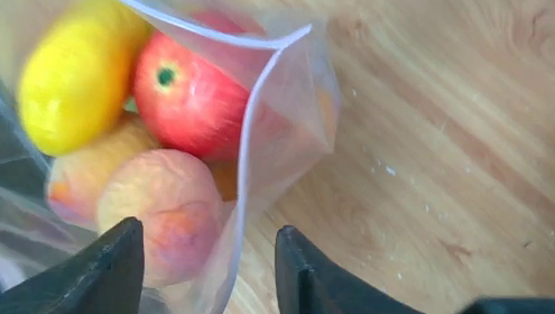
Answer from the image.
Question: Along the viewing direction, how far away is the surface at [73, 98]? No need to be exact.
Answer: 21 centimeters

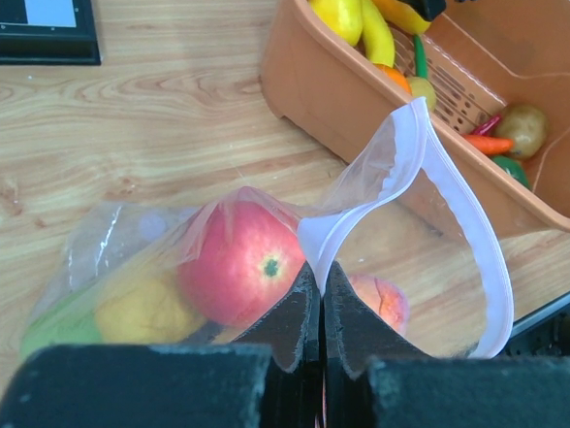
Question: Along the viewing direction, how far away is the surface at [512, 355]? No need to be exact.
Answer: 48 centimeters

